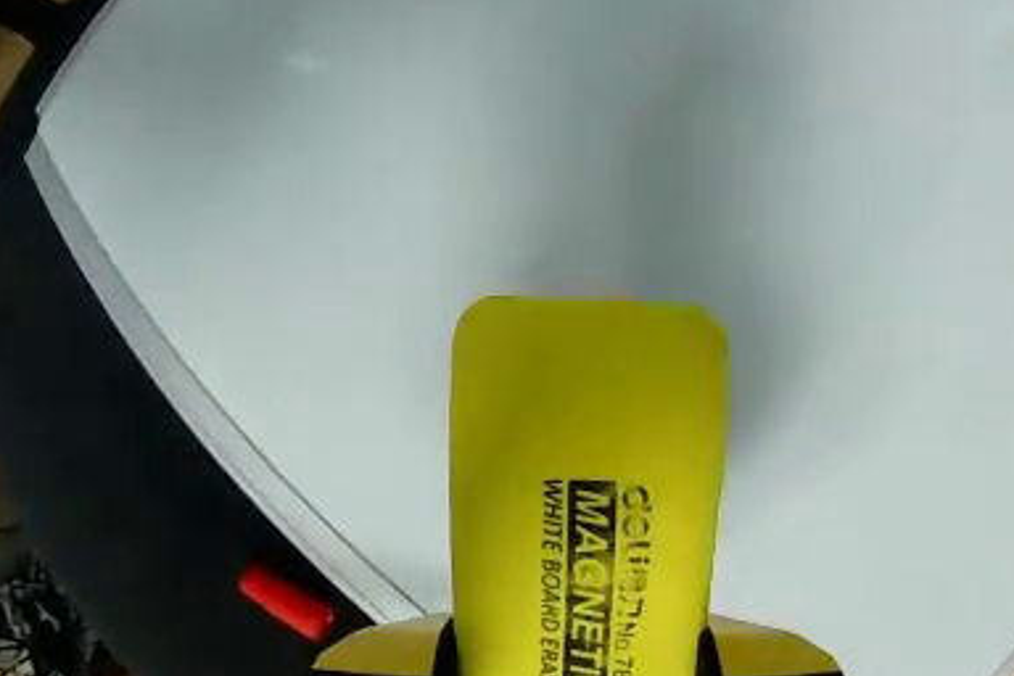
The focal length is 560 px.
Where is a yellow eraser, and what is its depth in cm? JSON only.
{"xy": [590, 402], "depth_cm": 8.7}
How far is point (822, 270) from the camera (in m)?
0.17
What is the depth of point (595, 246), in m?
0.17
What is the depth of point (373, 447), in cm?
17.8
